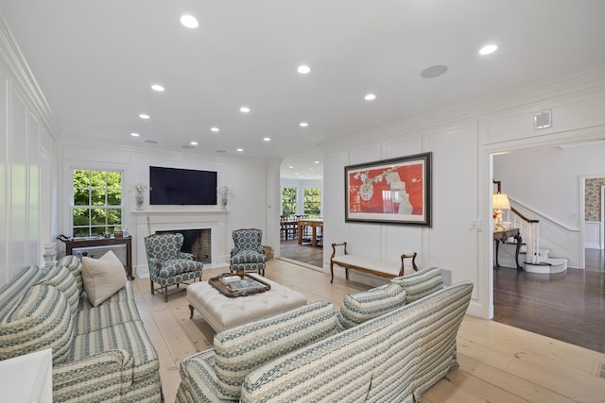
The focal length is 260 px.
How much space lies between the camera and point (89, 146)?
16.1ft

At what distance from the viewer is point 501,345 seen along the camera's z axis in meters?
2.62

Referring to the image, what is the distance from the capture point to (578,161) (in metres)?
6.07

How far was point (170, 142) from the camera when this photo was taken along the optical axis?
527 cm

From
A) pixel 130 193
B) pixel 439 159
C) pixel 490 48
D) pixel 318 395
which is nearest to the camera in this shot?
pixel 318 395

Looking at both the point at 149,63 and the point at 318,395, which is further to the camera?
the point at 149,63

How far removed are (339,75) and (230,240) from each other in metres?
5.07

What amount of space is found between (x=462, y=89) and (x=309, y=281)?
374 centimetres

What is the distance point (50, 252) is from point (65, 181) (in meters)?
2.03

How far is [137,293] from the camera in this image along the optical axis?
421cm

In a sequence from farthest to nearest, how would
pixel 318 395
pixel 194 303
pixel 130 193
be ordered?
1. pixel 130 193
2. pixel 194 303
3. pixel 318 395

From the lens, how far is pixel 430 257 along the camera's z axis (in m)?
3.80

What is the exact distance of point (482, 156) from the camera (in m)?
3.27

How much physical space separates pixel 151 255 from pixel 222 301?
7.26 feet

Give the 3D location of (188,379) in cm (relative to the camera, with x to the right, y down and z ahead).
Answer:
(-62, 97, 144)

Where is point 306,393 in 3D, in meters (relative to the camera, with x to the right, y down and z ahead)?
(0.02, 0.77, 1.06)

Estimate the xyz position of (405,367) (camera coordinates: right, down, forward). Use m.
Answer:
(0.64, 1.03, 1.64)

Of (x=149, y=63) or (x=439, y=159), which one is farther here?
(x=439, y=159)

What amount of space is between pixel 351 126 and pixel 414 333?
3385 millimetres

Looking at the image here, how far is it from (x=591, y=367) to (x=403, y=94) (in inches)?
121

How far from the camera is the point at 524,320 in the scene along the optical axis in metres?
3.15

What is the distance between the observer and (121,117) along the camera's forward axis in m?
3.75

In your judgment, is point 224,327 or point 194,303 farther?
point 194,303
